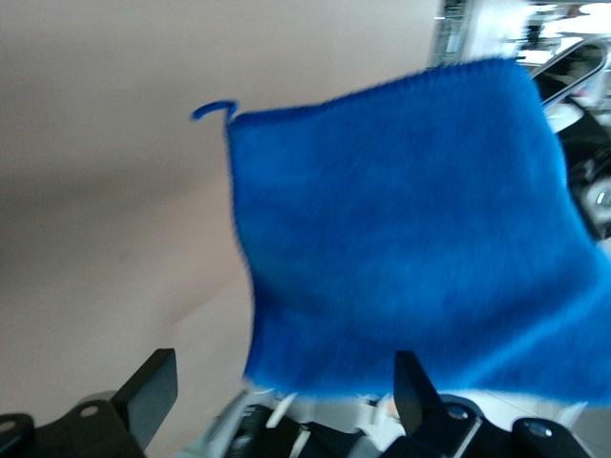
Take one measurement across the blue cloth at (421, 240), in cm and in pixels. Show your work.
True size ≈ 17.5 cm
Opposite edges: (244, 254), (584, 228)
Apparent size = √((584 − 244)² + (254 − 228)²) = 341 px
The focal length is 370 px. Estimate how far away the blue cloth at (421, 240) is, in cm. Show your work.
Depth = focal length × true size ÷ apparent size = 370 × 17.5 ÷ 341 = 19.0 cm
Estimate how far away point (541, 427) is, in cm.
9.6
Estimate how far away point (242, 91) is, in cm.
61.1
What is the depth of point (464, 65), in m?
0.183
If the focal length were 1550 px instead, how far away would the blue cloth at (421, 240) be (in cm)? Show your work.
Depth = focal length × true size ÷ apparent size = 1550 × 17.5 ÷ 341 = 79.5 cm
